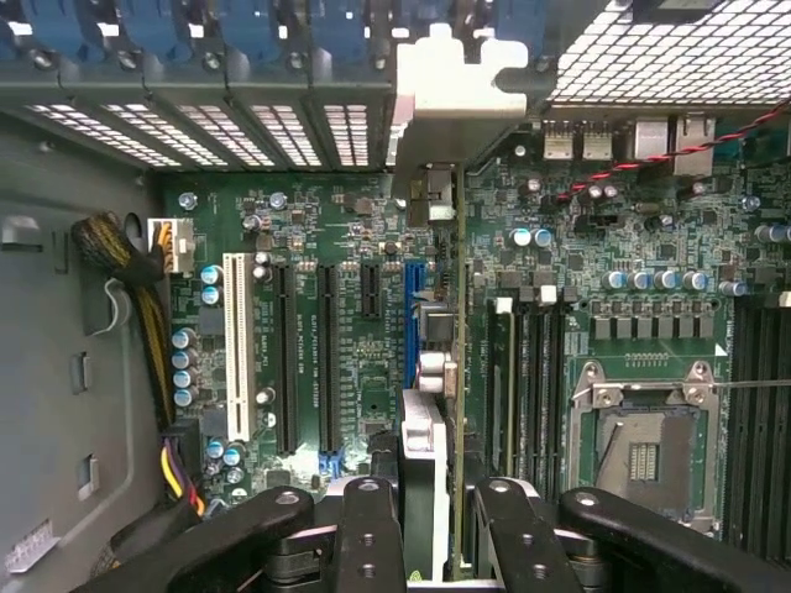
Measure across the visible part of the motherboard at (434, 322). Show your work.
Physical size: about 27.7 cm
Edge pixels: (170, 305), (731, 341)
Size in pixels = sqrt((731 - 170)^2 + (341 - 305)^2) = 562 px
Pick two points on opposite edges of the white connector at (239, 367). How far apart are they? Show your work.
Physical size: about 8.5 cm
Edge pixels: (237, 253), (241, 440)
Size in pixels = sqrt((241 - 237)^2 + (440 - 253)^2) = 187 px
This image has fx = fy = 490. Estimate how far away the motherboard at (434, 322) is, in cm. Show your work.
Depth = focal length * physical size / size in pixels = 490 * 27.7 / 562 = 24.2 cm
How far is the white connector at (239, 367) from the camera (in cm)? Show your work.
Depth = focal length * physical size / size in pixels = 490 * 8.5 / 187 = 22.3 cm
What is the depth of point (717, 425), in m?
0.24
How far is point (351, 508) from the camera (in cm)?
9.8
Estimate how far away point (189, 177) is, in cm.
22.5
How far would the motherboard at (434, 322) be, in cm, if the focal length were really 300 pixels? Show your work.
Depth = focal length * physical size / size in pixels = 300 * 27.7 / 562 = 14.8 cm
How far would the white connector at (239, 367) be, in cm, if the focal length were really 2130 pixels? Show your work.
Depth = focal length * physical size / size in pixels = 2130 * 8.5 / 187 = 96.8 cm
